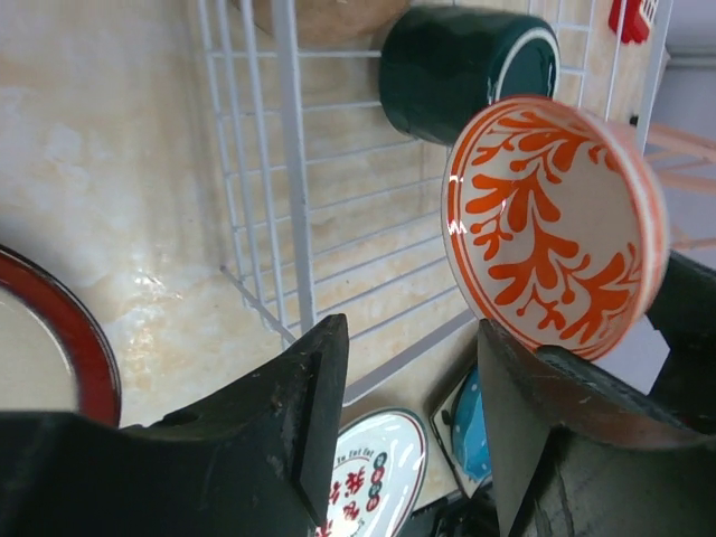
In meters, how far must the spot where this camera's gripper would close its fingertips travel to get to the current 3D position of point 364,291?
0.249

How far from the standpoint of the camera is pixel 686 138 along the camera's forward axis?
1.767 ft

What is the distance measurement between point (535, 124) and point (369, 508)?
1.377ft

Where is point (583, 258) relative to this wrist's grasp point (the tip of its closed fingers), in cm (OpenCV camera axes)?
(7.6, -2.3, 4.1)

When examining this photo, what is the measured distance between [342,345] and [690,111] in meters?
0.916

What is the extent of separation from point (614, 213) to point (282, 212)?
20.8 cm

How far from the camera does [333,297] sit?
37.6cm

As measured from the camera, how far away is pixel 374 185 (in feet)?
1.221

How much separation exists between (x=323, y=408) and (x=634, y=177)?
12.8 cm

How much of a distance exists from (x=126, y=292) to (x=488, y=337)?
21.4 cm

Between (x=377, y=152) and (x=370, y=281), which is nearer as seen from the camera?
(x=377, y=152)

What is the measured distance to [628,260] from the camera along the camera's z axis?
0.169 m

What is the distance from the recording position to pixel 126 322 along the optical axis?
0.275 m

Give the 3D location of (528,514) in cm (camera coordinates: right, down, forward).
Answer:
(3.0, 4.3, 8.2)

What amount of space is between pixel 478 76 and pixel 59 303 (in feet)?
0.771

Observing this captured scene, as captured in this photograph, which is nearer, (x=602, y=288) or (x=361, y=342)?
(x=602, y=288)

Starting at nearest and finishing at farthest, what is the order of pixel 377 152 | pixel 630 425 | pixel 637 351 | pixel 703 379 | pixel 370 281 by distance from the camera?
1. pixel 630 425
2. pixel 703 379
3. pixel 377 152
4. pixel 370 281
5. pixel 637 351

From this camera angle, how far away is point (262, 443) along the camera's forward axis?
6.9cm

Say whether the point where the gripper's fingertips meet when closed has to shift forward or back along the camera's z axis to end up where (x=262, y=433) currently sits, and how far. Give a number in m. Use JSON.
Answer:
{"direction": "back", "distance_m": 0.078}

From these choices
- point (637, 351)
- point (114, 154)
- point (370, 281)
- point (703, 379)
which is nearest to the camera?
point (703, 379)

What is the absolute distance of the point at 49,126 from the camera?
22.8cm

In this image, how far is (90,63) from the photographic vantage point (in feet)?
0.758

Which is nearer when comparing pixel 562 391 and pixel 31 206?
pixel 562 391

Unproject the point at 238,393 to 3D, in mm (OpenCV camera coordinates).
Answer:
(-21, 23, 91)

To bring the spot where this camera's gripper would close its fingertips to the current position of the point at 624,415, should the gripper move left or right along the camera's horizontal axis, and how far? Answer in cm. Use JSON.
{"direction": "right", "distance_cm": 2.6}

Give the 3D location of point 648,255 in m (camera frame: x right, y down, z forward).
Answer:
(0.102, -0.005, 0.159)

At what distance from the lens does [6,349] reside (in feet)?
0.764
